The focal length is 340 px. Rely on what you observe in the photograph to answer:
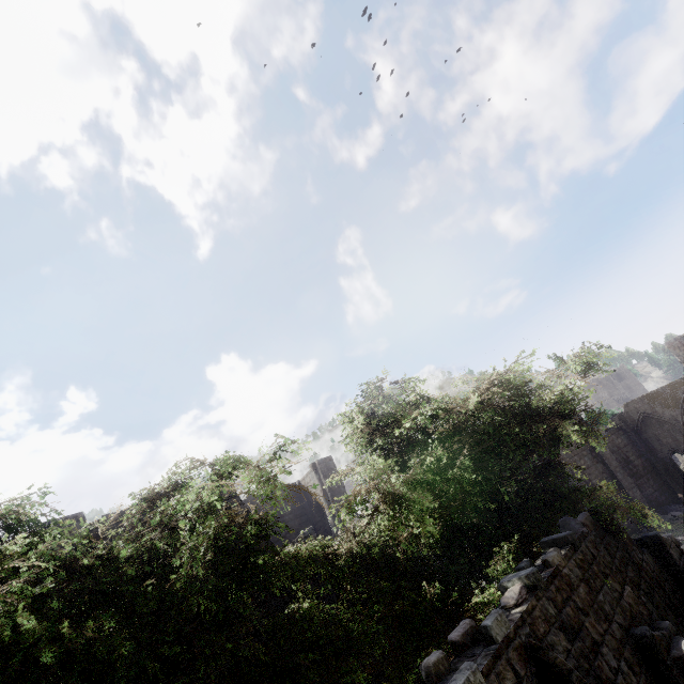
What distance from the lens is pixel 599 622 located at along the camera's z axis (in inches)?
279

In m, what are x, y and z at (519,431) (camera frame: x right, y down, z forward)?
(5.28, 2.65, 10.15)

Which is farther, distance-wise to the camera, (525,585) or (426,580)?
(426,580)

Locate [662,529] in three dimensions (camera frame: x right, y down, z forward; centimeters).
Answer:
(2508, 1470, 2680)

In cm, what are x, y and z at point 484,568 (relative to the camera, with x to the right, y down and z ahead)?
(424, 671, 1016)

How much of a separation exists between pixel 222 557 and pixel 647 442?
4368cm

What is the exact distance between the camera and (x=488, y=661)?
5008 mm

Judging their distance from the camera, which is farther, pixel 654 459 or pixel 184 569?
pixel 654 459

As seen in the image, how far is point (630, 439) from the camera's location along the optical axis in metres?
34.9

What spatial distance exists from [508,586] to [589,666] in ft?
5.21

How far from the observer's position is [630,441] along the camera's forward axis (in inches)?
1369

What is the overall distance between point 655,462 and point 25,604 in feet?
152

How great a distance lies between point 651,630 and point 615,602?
3.79ft

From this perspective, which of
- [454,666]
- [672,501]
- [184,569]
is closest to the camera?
[454,666]

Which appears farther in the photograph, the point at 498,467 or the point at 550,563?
the point at 498,467

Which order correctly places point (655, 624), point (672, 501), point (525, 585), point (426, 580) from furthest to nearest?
point (672, 501), point (426, 580), point (655, 624), point (525, 585)

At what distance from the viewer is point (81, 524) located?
26.1 ft

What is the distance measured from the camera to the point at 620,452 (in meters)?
34.0

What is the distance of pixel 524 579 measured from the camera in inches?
267

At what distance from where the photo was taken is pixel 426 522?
8469 millimetres

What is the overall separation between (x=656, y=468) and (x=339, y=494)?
32361 mm

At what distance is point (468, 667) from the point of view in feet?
15.6

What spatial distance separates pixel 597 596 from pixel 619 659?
1104mm
